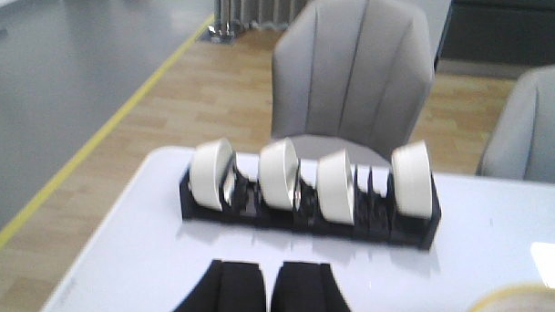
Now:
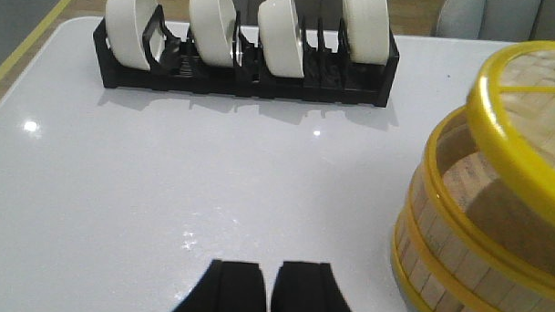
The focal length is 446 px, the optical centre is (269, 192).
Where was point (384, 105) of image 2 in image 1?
[427, 249]
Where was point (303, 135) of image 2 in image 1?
[351, 276]
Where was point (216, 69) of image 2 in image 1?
[277, 211]
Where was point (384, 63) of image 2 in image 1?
[427, 218]
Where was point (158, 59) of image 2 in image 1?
[229, 201]
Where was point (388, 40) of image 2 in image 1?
[431, 199]
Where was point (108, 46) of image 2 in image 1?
[189, 190]
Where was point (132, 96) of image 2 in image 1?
[205, 229]
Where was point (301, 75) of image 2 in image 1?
[351, 222]
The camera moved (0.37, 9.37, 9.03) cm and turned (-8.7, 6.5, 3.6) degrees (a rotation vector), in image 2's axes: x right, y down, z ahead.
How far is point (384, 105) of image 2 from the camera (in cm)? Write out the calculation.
In image 1: (427, 249)
Lens distortion: small
Without the rotation = (427, 249) rotated by (8.7, -6.5, -3.6) degrees = (372, 172)
Disparity in y = 172 - 105 = 67 px
Pixels from centre = 172 - 192 = -20 px
Depth = (focal length * move down - pixels from centre * move ahead) / disparity = (446 * 9.37 - (-20) * 9.03) / 67 = (4179.02 - (-180.6)) / 67 = 4359.62 / 67 = 65.1 cm
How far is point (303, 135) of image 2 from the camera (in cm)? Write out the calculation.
In image 1: (351, 276)
Lens distortion: small
Without the rotation = (351, 276) rotated by (8.7, -6.5, -3.6) degrees = (301, 203)
Disparity in y = 203 - 135 = 68 px
Pixels from centre = 203 - 192 = 11 px
Depth = (focal length * move down - pixels from centre * move ahead) / disparity = (446 * 9.37 - 11 * 9.03) / 68 = (4179.02 - 99.33) / 68 = 4079.69 / 68 = 60.0 cm
